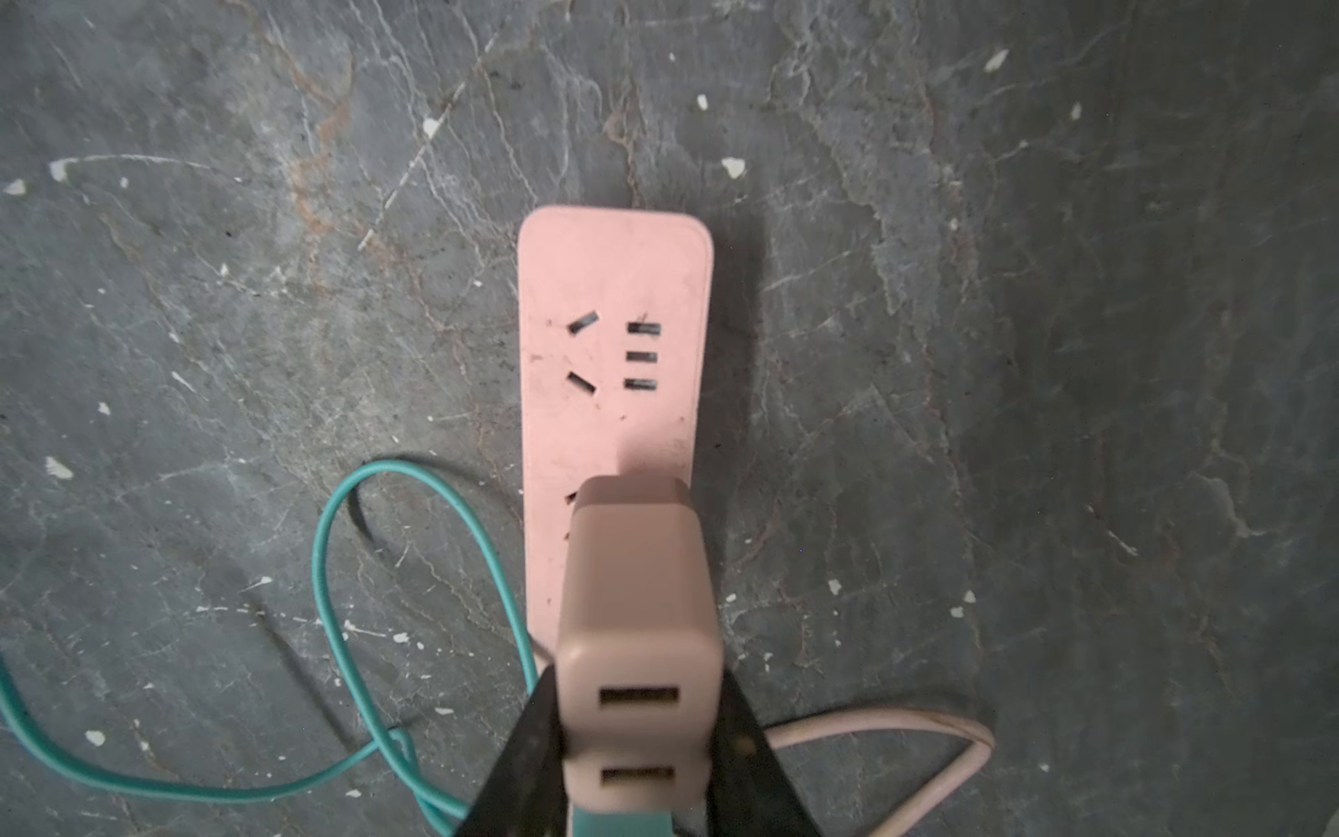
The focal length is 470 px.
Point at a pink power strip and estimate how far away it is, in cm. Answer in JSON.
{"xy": [616, 268], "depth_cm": 10.5}
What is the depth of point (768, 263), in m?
0.132
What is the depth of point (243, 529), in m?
0.154
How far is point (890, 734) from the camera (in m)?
0.200
